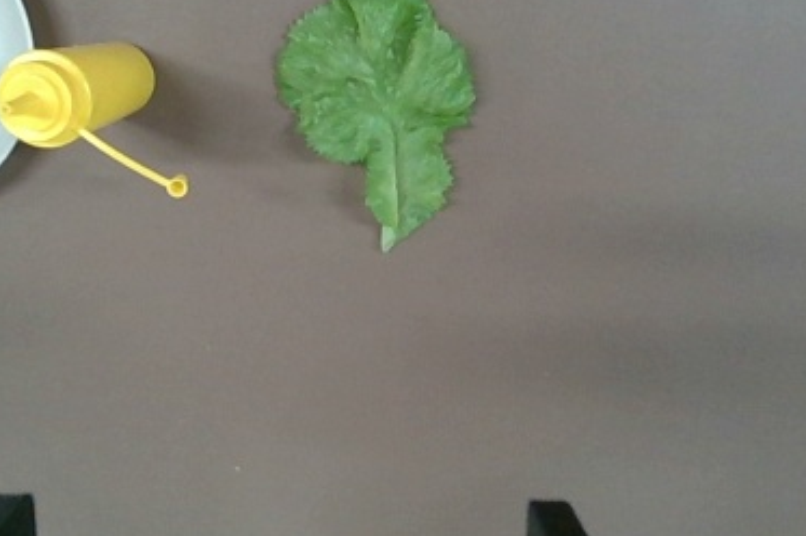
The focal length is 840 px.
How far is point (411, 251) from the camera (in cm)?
56.6
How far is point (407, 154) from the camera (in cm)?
52.8
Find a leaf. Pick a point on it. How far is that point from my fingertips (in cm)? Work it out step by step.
Where the fingertips would meet: pixel (289, 519), depth ≈ 16.4 cm
Leaf: pixel (374, 81), depth ≈ 51.8 cm
Forward = object depth − fingertip depth = 51.8 − 16.4 = 35.4 cm
Right of the fingertips ≈ 2.9 cm
Down from the fingertips ≈ -14.3 cm
Total distance = √(forward² + right² + down²) = √(35.4² + 2.9² + (-14.3)²) = 38.3 cm
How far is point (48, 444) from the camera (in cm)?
60.8
